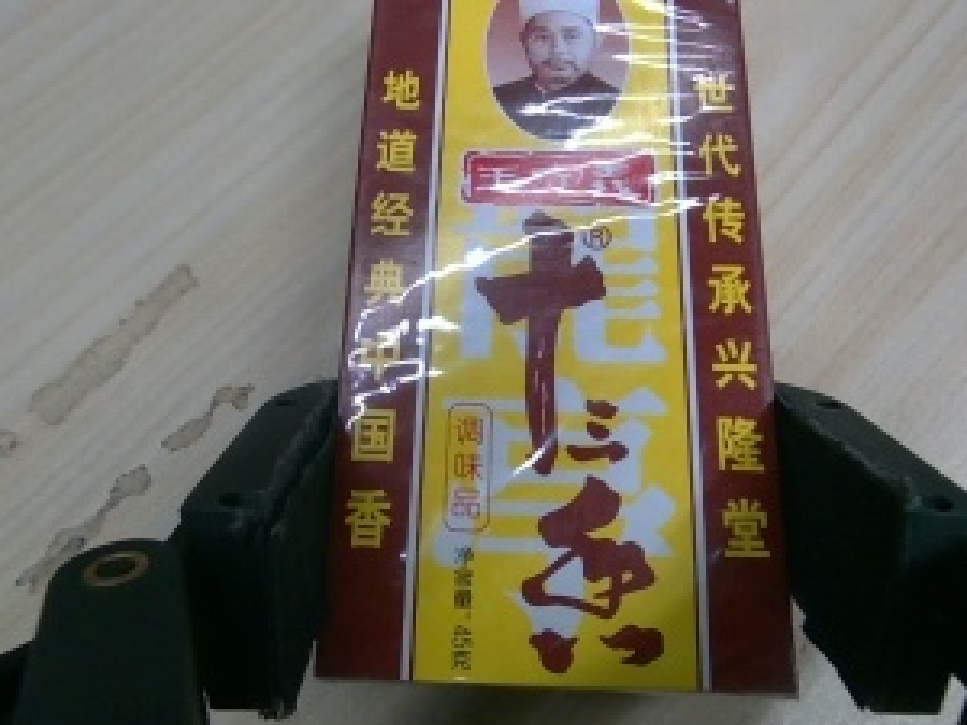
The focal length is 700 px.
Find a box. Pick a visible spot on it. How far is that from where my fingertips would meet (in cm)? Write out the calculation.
Where the fingertips would meet: pixel (546, 433), depth ≈ 11.4 cm
Box: pixel (559, 549), depth ≈ 8.1 cm
Ahead = object depth − fingertip depth = 8.1 − 11.4 = -3.3 cm
Right of the fingertips ≈ -0.1 cm
Down from the fingertips ≈ 1.1 cm
Distance = √(ahead² + right² + down²) = √((-3.3)² + (-0.1)² + 1.1²) = 3.5 cm
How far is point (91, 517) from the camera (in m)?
0.127
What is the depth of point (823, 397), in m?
0.087
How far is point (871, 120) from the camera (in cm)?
13.4
